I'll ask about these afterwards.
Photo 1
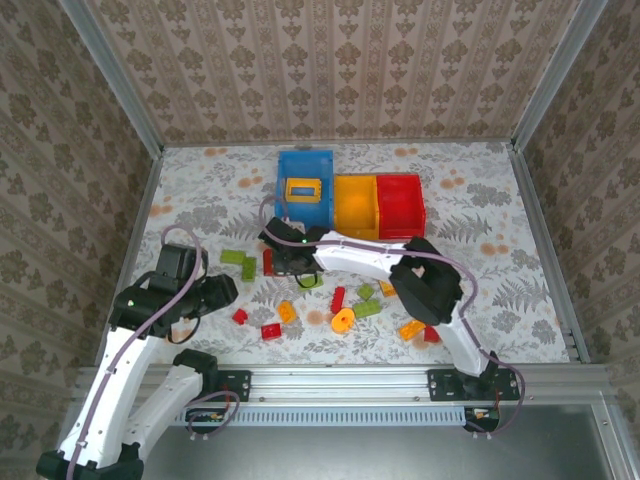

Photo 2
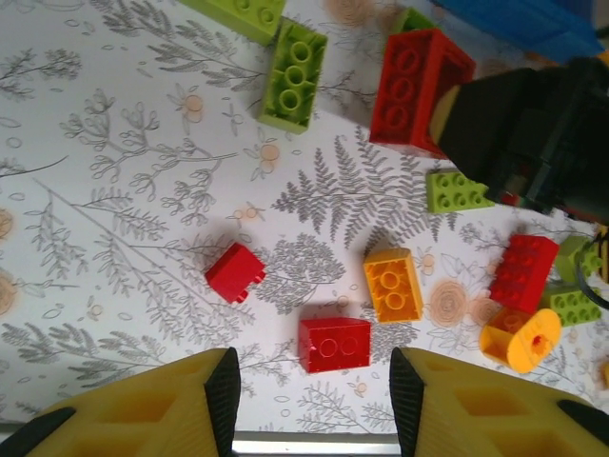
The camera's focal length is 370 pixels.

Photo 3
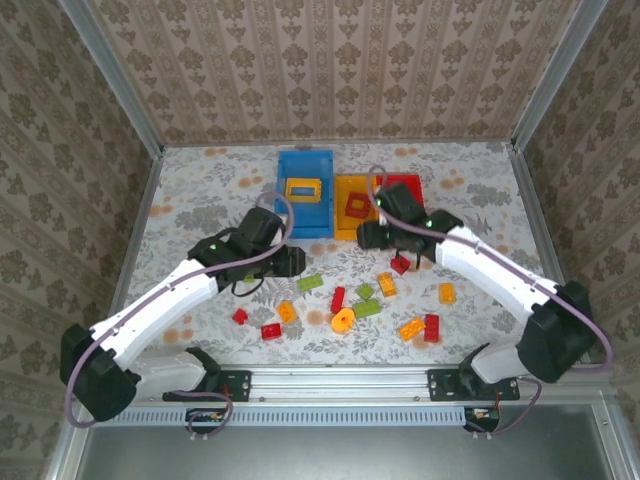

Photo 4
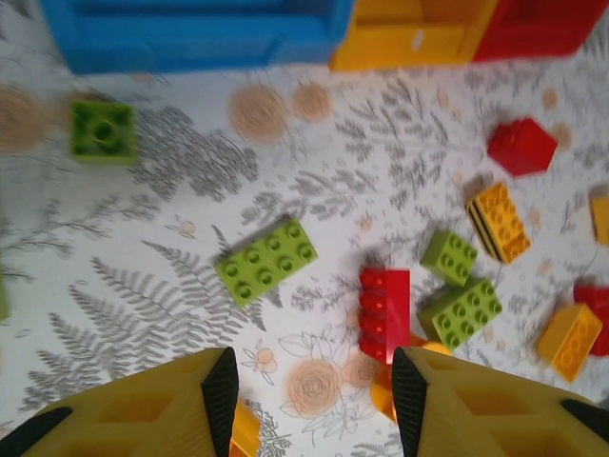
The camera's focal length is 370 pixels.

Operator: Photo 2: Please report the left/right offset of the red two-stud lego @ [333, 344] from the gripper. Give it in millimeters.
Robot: right by 15
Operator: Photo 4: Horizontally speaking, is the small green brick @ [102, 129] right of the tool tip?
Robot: no
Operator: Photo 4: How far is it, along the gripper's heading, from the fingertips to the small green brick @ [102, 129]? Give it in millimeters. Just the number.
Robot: 140
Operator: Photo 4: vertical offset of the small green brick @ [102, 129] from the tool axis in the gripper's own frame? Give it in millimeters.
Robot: up by 32
